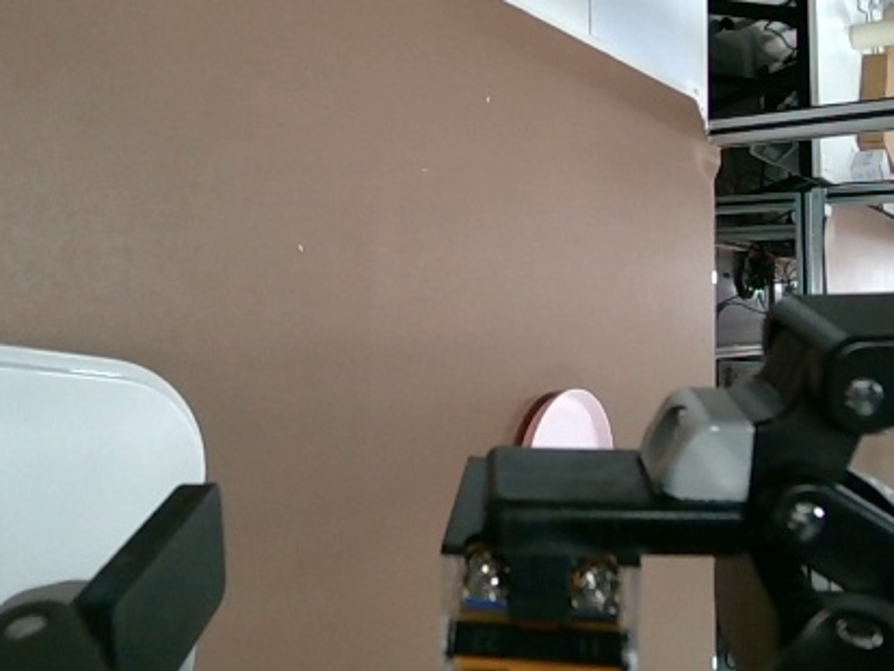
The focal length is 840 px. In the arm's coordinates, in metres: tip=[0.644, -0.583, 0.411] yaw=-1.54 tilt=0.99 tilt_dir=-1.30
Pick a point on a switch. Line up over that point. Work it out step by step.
Switch: at (542, 667)
Spot straight below the gripper: (469, 534)
Offset right in the picture ~ -0.017 m (measured in the arm's xy plane; from this camera angle, the point appears right of the landing spot)
Offset up in the picture ~ -0.013 m
Picture right, in the arm's axes = (cos(yaw), sin(yaw)) = (cos(-1.54), sin(-1.54)) = (0.031, -1.000)
Picture up, in the arm's axes = (-sin(yaw), cos(yaw)) = (1.000, 0.031)
Move = offset right * picture right + offset up * picture up = -0.017 * (0.031, -1.000) + (-0.013) * (1.000, 0.031) = (-0.014, 0.017) m
Goal = tip + move = (0.644, -0.583) + (-0.014, 0.017) = (0.630, -0.566) m
Distance to move = sqrt((-0.014)**2 + 0.017**2) = 0.022 m
Lined up before moving (within 0.02 m)? 0.022 >= 0.02, so no
